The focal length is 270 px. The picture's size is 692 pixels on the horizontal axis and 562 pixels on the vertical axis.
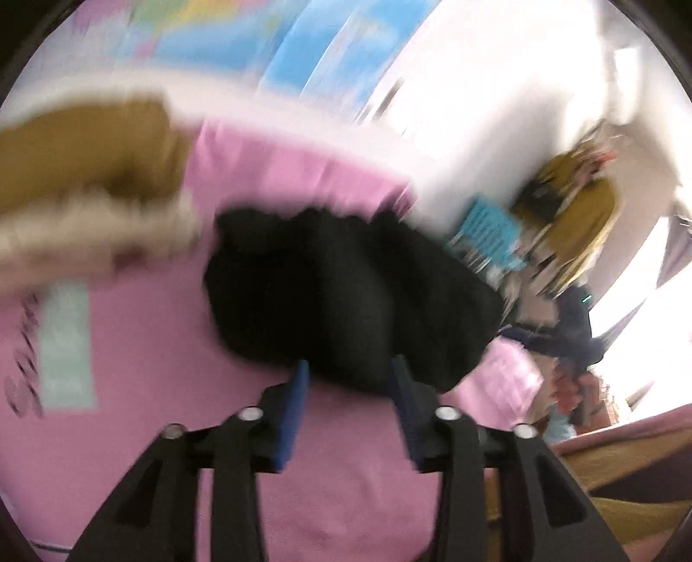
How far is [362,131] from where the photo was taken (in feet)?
1.551

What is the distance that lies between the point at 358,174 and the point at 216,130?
319 mm

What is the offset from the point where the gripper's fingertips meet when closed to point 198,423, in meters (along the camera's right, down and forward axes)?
(-0.096, 0.050, 0.008)

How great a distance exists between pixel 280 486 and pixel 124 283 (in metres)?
0.201

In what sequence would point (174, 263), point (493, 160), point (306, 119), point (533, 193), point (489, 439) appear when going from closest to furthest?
point (489, 439) → point (174, 263) → point (306, 119) → point (493, 160) → point (533, 193)

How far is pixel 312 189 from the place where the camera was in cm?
50.5

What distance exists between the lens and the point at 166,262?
0.672 feet

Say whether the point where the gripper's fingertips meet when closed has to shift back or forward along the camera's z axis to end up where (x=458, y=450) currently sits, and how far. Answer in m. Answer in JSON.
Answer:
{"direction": "back", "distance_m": 0.074}

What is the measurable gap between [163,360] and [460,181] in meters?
0.883

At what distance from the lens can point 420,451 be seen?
6.3cm

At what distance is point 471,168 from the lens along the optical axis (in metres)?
0.720

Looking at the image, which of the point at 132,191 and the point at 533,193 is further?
the point at 533,193

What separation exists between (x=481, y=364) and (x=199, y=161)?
552mm

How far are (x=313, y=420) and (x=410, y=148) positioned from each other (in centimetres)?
61.8

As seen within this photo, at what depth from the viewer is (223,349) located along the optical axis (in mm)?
186

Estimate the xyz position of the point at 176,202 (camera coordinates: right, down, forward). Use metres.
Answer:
(-0.155, -0.085, 0.195)

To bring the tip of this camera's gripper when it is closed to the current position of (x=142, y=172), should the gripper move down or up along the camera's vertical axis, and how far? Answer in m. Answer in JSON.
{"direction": "up", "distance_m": 0.124}

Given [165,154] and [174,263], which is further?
[174,263]

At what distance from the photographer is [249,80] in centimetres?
28.9

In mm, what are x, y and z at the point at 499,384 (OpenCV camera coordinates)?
(242, 142, 350)

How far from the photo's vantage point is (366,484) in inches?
6.49

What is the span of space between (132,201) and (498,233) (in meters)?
0.970

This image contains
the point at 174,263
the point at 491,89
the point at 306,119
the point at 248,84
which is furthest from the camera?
the point at 491,89

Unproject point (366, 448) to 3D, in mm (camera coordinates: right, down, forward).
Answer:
(17, 125, 189)

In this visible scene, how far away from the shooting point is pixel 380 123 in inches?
18.64

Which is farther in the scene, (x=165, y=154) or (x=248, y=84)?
(x=248, y=84)

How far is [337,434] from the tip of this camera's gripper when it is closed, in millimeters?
93
